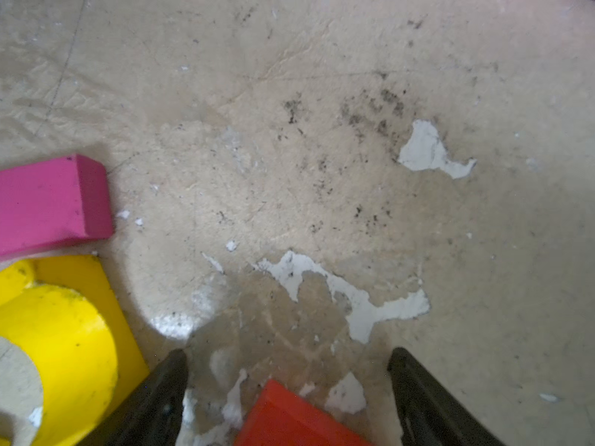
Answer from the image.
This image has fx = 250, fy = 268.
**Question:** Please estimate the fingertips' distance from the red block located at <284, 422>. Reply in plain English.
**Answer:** Distance is 16 millimetres.

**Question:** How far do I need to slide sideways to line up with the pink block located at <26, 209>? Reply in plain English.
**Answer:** Looks like 92 millimetres left.

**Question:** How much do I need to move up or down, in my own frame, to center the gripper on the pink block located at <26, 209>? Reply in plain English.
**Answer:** About 51 millimetres up.

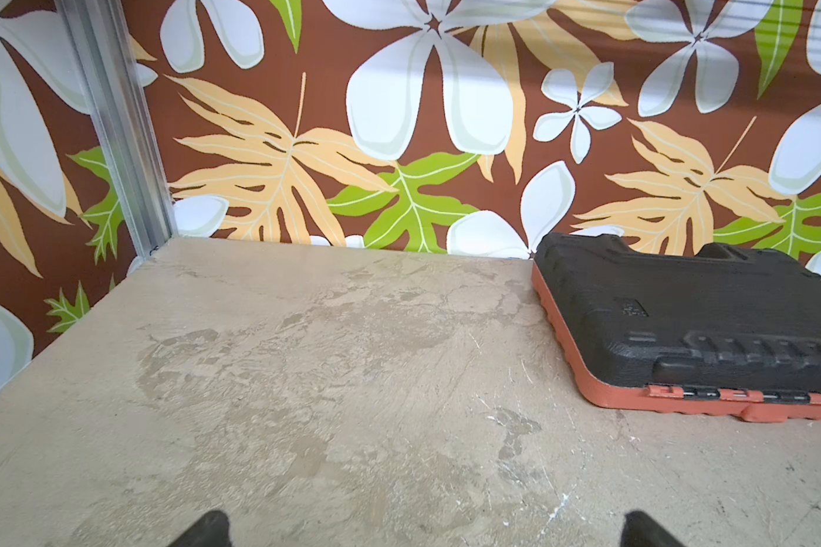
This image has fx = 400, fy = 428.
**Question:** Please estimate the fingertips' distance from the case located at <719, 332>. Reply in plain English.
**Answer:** Distance is 287 millimetres.

